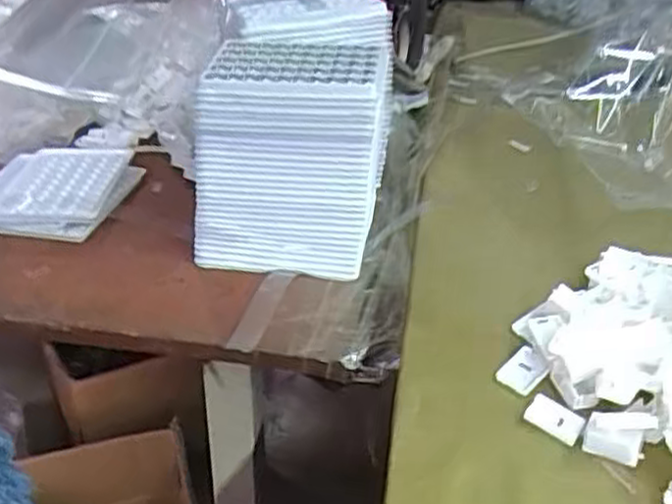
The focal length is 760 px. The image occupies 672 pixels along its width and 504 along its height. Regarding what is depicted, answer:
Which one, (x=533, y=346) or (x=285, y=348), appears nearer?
(x=533, y=346)

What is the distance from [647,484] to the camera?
0.355 meters

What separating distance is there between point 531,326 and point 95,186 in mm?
407

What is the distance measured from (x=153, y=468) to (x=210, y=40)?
0.576 meters

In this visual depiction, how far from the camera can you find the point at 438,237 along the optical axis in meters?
0.538

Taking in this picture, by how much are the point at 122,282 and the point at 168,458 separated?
519 millimetres

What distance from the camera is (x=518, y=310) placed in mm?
460

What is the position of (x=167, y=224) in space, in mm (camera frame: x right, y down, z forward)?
(-139, -23, 618)

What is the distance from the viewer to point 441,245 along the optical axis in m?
0.523

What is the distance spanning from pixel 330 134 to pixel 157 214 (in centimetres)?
20.0

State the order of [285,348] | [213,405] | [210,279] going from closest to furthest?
[285,348] → [210,279] → [213,405]

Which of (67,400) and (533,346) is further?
(67,400)

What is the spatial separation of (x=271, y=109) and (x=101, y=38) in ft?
1.344

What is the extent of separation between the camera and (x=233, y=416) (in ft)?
2.054

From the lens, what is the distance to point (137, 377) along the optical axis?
40.99 inches

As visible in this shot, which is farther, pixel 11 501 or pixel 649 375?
pixel 649 375

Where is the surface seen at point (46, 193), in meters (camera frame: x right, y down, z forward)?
(-0.250, -0.050, 0.643)

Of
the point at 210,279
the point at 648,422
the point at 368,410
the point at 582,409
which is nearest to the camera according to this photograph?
the point at 648,422

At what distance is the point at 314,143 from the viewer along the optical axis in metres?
0.528

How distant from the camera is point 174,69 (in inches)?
32.24

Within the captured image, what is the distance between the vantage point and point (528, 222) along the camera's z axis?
54.6cm

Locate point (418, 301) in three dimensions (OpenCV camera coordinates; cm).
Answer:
(5.1, 3.1, 47.0)

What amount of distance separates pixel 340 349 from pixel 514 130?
27.2cm
